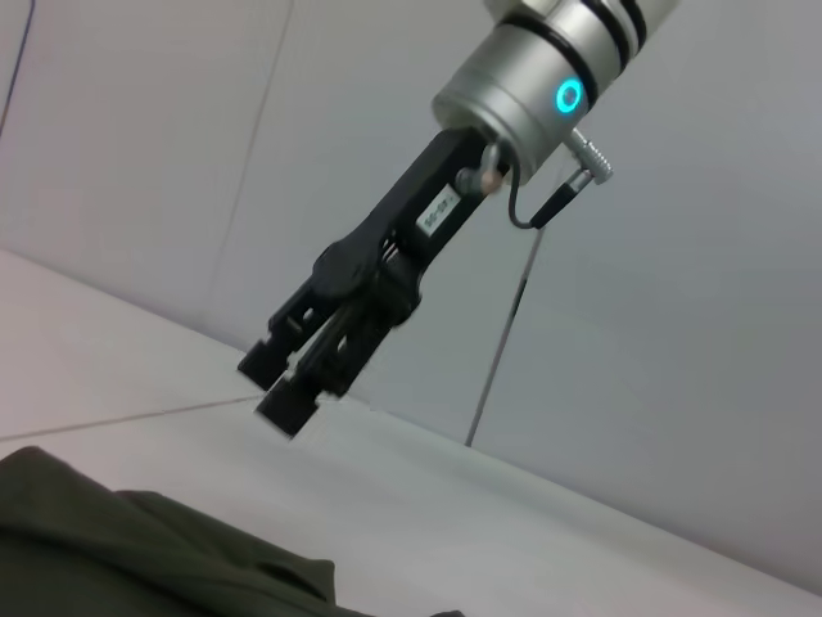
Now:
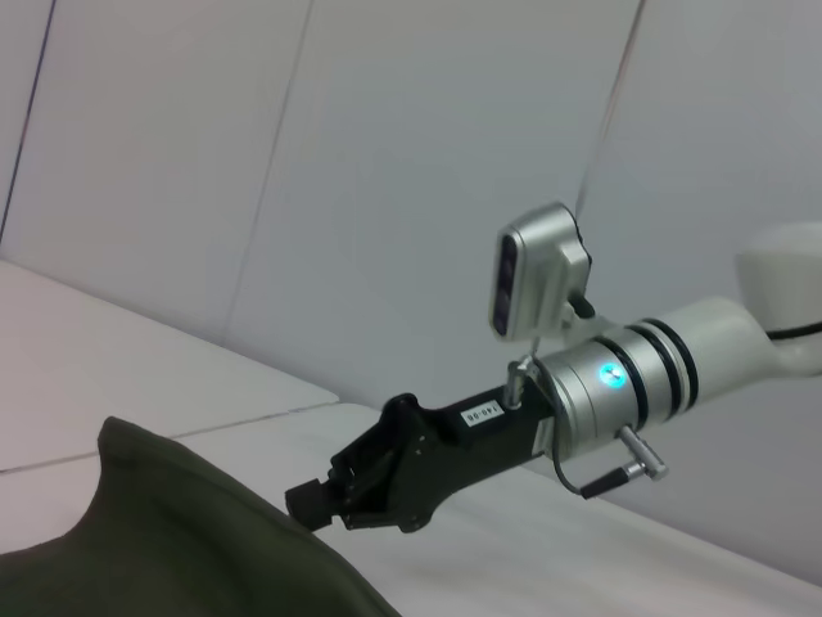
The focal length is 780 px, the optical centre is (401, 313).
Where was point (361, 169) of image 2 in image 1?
[339, 158]
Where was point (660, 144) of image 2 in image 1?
[631, 143]
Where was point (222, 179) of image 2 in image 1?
[201, 165]
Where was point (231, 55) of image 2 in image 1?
[213, 42]
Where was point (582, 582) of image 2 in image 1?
[540, 563]
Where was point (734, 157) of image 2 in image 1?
[701, 157]
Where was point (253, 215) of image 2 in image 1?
[231, 201]
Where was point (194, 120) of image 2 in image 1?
[175, 105]
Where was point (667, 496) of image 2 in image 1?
[628, 486]
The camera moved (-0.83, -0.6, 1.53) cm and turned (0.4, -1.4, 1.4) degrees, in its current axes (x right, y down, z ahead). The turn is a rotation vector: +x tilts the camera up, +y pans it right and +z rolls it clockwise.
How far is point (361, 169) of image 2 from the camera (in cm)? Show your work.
In image 1: (339, 158)
Lens distortion: small
Corrected for the turn = (339, 158) rotated by (-0.4, 1.4, -1.4) degrees = (355, 165)
Parallax in x = 355 - 361 = -6 px, too small to triangulate
Depth ≈ 90.5 cm
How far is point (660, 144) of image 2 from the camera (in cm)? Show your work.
In image 1: (631, 143)
Lens distortion: small
Corrected for the turn = (631, 143) rotated by (-0.4, 1.4, -1.4) degrees = (647, 142)
Parallax in x = 647 - 660 = -13 px
Pixels from centre = 647 - 401 = 246 px
Depth = (focal length × move right - pixels from centre × move ahead) / parallax = (780 × (-0.83) - 246 × 1.53) / (-13) = (-647.4 - 376.38) / (-13) = -1023.78 / (-13) = 78.8 cm
